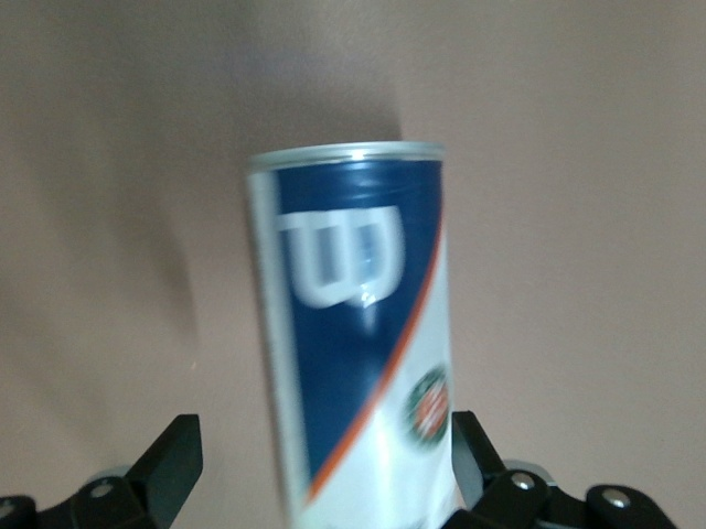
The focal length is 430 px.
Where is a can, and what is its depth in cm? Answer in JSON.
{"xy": [349, 214], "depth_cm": 14.5}
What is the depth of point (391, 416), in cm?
15.7
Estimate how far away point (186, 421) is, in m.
0.142
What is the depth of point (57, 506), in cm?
10.6
